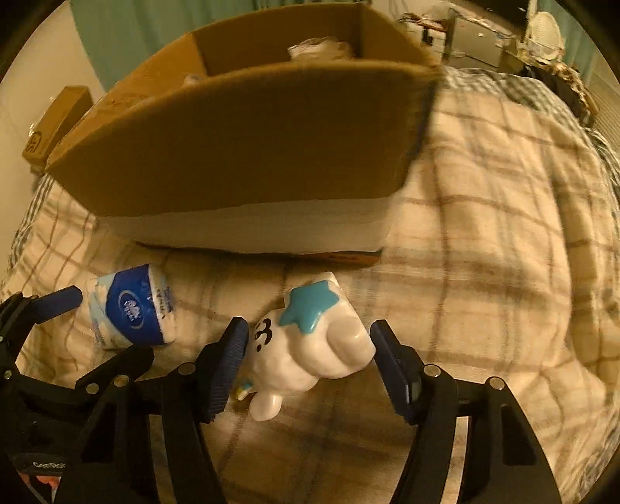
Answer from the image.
Is the camera more than 7 inches away from the white figurine at 310,349? Write 1 for yes and 0 for no.
0

Am I right that point 433,225 is closer to the camera than point 309,290, or not? Write 1 for yes and 0 for no.
0

Nearer to camera: point 183,337, or point 424,414?
Point 424,414.

What depth would a depth sensor at the camera report for point 352,301?
Approximately 5.2 inches.

What distance is point 455,384 from the camera at?
Approximately 2.4 inches.

